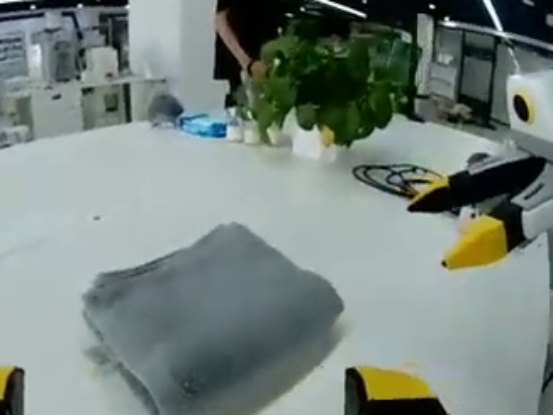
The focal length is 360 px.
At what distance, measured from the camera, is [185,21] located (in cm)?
293.2

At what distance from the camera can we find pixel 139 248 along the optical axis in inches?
16.63

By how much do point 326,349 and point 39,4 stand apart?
6977 millimetres

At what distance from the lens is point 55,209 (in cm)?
48.6

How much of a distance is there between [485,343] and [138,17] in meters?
4.054

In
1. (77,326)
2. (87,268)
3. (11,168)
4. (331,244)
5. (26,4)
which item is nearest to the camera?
(77,326)

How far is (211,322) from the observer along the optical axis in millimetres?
267

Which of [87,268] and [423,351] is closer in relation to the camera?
[423,351]

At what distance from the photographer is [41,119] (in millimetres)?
2136

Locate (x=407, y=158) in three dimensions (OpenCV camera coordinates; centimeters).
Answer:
(37.3, -13.4, 95.6)

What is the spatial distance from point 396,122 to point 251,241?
133.7cm

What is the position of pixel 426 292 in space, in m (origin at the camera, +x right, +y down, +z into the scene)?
(0.187, 0.100, 0.403)

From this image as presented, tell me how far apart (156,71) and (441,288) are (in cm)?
348.9

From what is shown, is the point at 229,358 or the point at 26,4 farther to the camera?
the point at 26,4

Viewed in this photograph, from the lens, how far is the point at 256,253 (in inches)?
13.91

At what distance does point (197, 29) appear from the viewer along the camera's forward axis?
303.2cm

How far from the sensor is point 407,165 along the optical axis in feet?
2.893

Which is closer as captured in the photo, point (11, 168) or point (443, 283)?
point (443, 283)

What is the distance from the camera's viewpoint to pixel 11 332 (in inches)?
9.90

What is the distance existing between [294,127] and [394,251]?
46.1cm

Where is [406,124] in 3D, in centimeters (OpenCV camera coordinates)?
(59.9, -36.5, 152.4)

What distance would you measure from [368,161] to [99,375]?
0.777 meters

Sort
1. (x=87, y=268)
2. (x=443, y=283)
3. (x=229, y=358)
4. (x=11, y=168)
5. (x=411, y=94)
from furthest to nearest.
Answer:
(x=411, y=94), (x=11, y=168), (x=443, y=283), (x=87, y=268), (x=229, y=358)
